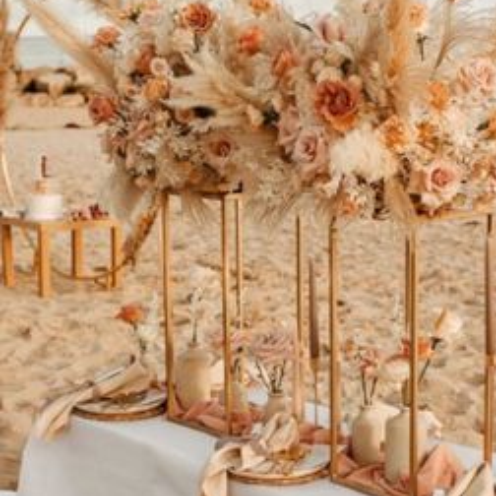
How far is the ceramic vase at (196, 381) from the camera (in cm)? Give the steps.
Endpoints: (193, 344), (193, 409)
Real span ≈ 25.0 cm
Span in the image = 409 - 344 = 65 px
Focal length ≈ 1290 px
Depth = focal length × real span / span in the image = 1290 × 25.0 / 65 = 496.2 cm
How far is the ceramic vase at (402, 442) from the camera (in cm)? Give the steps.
Endpoints: (408, 408), (399, 484)
Real span ≈ 24.2 cm
Span in the image = √((408 - 399)² + (484 - 408)²) = 77 px
Depth = focal length × real span / span in the image = 1290 × 24.2 / 77 = 405.4 cm
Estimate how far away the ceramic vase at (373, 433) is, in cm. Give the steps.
Endpoints: (379, 400), (360, 464)
Real span ≈ 22.0 cm
Span in the image = √((379 - 360)² + (464 - 400)²) = 67 px
Depth = focal length × real span / span in the image = 1290 × 22.0 / 67 = 423.6 cm
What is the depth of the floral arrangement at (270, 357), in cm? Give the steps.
Endpoints: (271, 328), (271, 396)
Real span ≈ 23.3 cm
Span in the image = 396 - 328 = 68 px
Depth = focal length × real span / span in the image = 1290 × 23.3 / 68 = 442.0 cm
